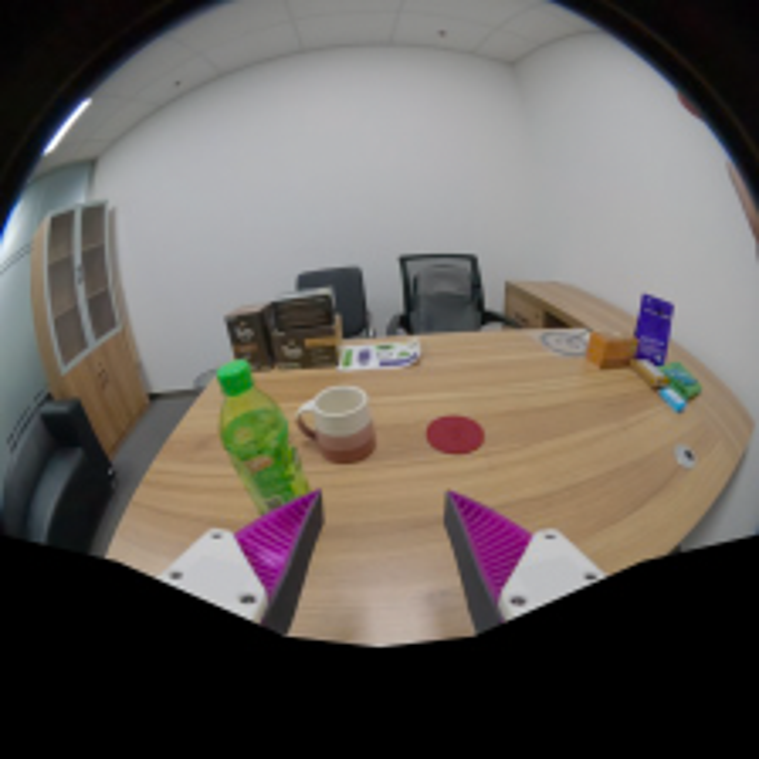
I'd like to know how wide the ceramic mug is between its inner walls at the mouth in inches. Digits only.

2.6

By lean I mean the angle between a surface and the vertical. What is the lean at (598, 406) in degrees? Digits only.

90

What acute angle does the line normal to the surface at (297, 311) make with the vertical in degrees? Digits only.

89

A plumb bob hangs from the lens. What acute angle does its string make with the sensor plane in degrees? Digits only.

29

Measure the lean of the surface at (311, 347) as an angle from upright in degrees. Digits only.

0

